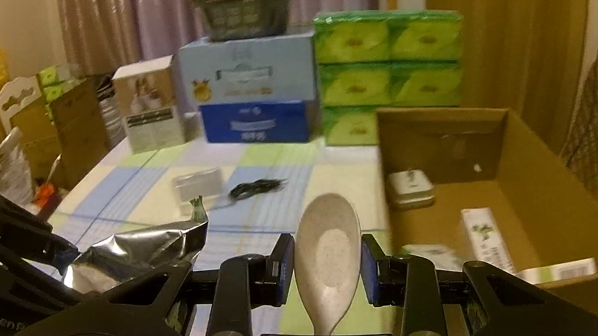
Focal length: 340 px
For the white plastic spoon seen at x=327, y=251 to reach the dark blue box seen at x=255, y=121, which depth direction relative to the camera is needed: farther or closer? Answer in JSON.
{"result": "farther"}
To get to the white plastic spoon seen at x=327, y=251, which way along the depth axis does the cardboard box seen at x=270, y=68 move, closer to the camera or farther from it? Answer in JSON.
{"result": "closer"}
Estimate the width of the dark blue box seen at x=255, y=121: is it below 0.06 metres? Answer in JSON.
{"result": false}
